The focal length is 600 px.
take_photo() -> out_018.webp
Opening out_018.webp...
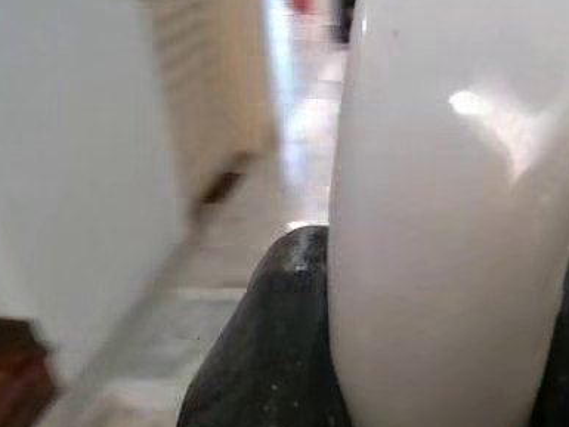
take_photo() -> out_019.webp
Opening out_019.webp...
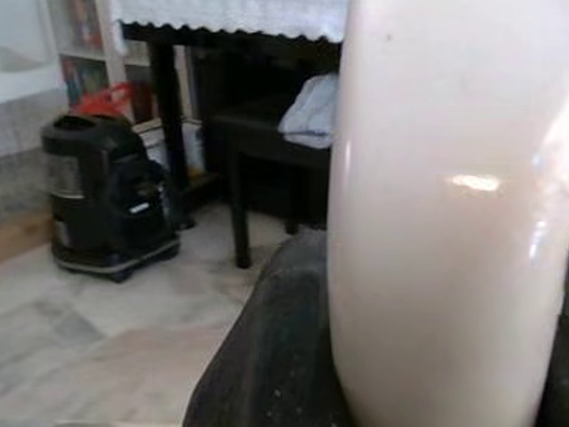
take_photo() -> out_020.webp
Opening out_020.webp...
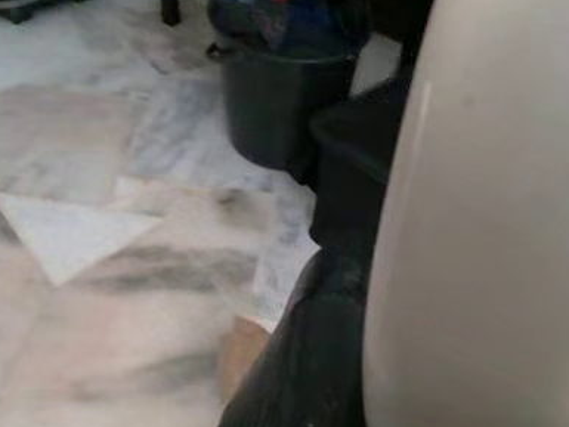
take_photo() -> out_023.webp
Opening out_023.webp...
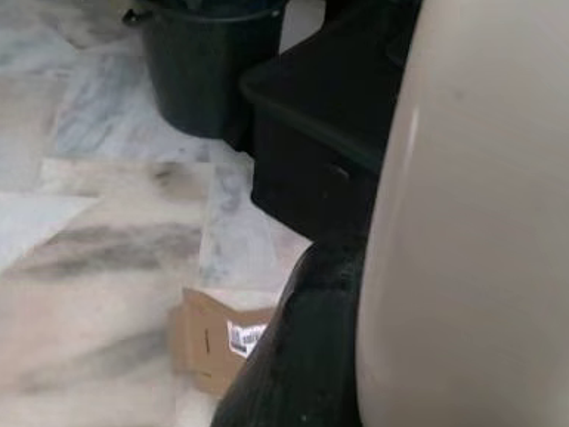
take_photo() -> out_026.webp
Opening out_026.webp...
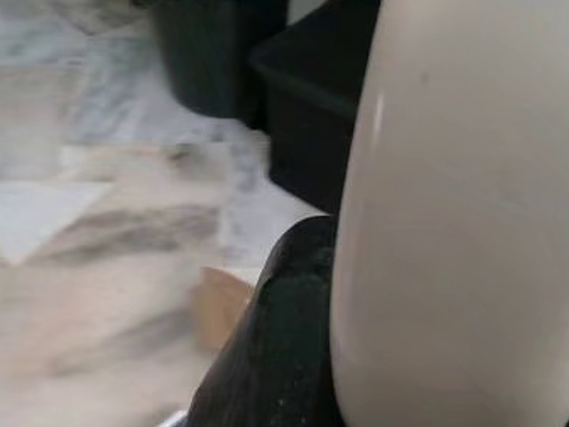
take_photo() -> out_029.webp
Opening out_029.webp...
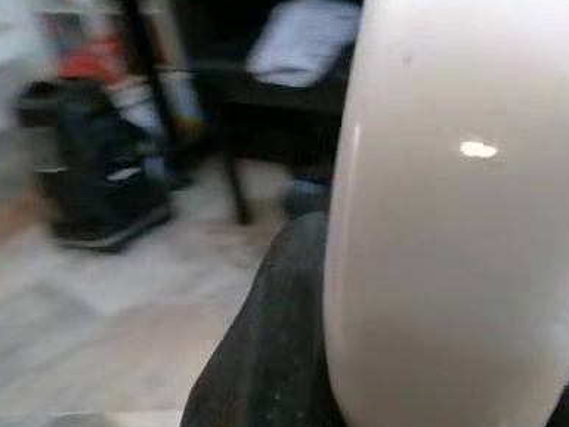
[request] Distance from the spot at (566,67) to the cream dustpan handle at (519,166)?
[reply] 12 mm
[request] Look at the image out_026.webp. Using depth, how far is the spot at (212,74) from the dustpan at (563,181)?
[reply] 1027 mm
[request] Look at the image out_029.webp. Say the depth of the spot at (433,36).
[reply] 72 mm
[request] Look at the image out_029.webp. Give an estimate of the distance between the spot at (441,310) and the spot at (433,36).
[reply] 35 mm
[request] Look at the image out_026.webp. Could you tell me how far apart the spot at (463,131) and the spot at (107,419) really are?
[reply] 824 mm
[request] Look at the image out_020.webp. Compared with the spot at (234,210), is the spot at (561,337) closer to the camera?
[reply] yes
